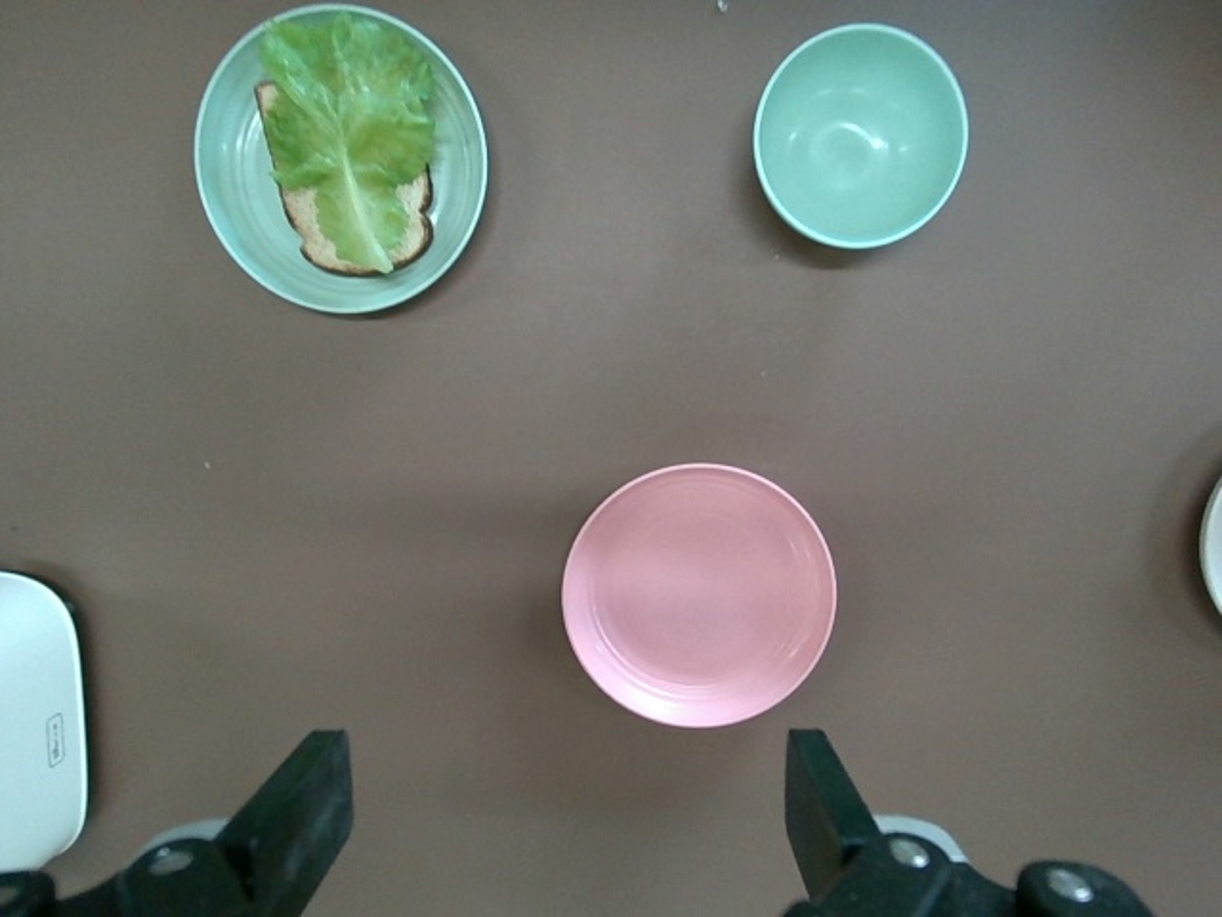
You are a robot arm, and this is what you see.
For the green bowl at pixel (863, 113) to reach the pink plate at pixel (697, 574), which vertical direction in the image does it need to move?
down
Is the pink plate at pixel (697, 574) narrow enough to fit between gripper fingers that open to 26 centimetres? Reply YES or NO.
YES
